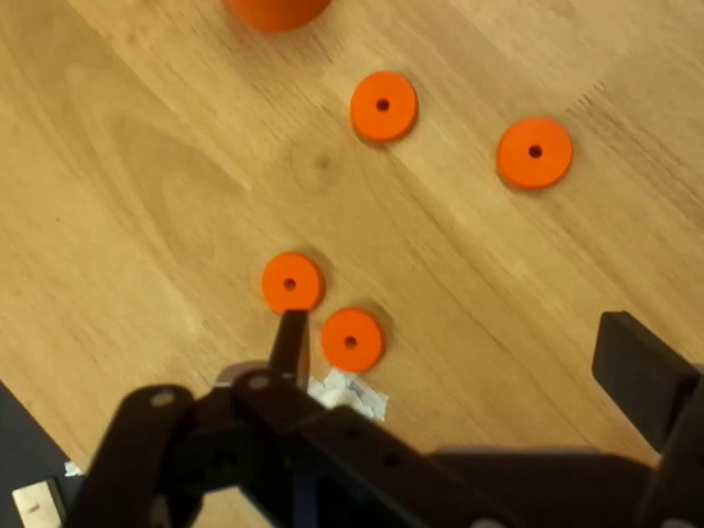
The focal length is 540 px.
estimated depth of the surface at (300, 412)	0.102 meters.
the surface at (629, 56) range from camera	0.274 meters.
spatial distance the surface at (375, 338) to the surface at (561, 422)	0.112 meters.
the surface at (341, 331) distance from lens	0.307 meters.
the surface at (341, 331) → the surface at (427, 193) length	0.092 meters.
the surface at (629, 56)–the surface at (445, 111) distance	0.094 meters.
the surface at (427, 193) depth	0.301 meters.
